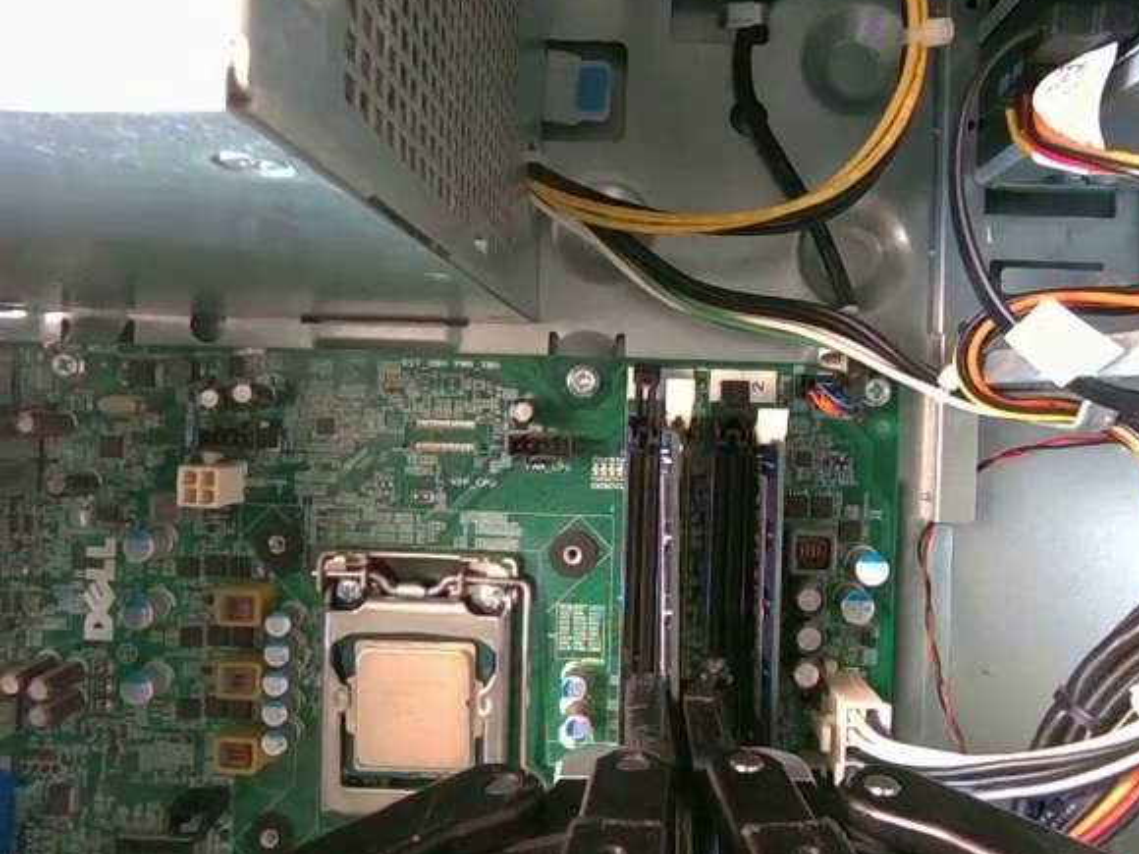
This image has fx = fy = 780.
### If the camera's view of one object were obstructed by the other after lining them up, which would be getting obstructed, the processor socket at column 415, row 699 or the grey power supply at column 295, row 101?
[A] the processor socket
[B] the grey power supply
A

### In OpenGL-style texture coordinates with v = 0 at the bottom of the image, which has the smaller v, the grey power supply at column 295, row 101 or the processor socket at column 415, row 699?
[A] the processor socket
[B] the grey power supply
A

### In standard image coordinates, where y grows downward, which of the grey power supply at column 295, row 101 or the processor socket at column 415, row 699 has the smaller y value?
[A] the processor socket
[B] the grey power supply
B

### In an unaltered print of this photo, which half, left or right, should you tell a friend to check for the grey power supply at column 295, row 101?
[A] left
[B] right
A

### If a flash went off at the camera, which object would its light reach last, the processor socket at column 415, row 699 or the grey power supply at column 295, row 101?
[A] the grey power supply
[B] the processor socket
B

